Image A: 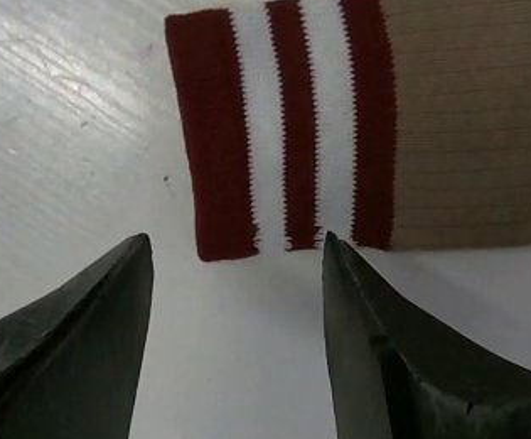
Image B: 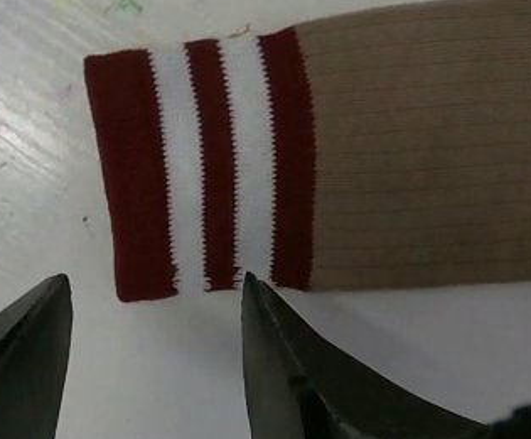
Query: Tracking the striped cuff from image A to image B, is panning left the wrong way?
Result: No
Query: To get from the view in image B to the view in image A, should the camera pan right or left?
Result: Left
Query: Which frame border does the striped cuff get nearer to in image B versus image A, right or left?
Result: Left
